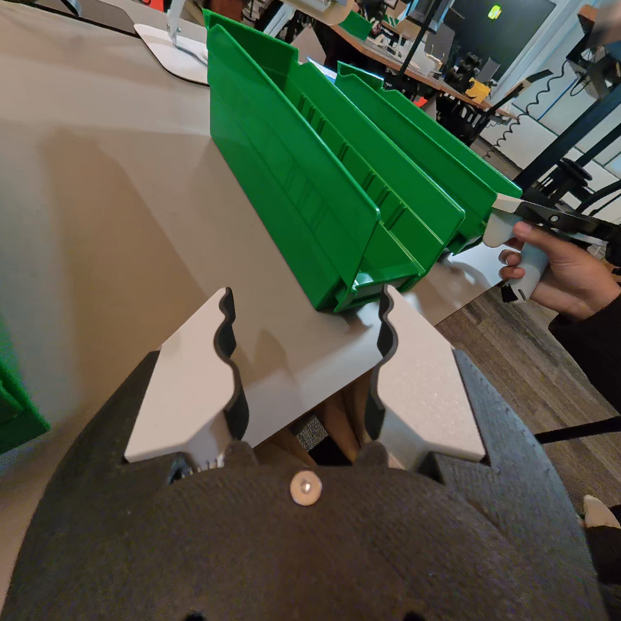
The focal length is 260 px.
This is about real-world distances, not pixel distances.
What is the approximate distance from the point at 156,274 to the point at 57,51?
33.3 cm

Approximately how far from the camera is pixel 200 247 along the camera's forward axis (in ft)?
0.70

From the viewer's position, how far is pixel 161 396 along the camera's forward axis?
72 mm

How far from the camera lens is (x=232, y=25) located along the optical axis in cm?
25.0

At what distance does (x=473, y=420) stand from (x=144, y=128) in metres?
0.37

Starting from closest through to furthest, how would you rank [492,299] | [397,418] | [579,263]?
[397,418], [579,263], [492,299]

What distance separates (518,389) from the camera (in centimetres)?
145.3

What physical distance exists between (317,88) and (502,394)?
5.395 ft

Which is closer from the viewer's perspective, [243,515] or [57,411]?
[243,515]

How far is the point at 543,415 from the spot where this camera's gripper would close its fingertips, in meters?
1.87

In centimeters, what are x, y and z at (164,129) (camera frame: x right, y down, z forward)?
(-16.0, -19.9, 28.7)

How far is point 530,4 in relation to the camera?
4.07m

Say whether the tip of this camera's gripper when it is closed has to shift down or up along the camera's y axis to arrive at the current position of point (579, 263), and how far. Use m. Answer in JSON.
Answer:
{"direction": "up", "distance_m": 0.039}

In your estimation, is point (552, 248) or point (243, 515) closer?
point (243, 515)

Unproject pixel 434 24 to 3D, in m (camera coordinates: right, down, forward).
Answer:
(0.549, -1.266, 1.153)

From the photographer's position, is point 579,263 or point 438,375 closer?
point 438,375

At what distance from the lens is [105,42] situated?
0.34 meters

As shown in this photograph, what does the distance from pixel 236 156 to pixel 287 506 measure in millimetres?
304

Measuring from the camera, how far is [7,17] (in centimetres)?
28.9

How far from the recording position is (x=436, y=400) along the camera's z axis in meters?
0.07

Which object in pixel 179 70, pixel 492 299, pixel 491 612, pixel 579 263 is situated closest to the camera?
pixel 491 612

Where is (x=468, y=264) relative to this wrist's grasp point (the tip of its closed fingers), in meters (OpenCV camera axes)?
(0.238, -0.055, 0.240)

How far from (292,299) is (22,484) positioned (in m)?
0.17

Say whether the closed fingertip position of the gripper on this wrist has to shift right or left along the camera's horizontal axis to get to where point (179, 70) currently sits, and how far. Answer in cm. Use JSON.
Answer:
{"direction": "left", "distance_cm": 18.8}

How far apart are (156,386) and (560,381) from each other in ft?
7.63

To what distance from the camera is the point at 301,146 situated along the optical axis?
18.2 cm

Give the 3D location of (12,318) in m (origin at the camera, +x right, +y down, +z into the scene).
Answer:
(-0.156, 0.004, 0.137)
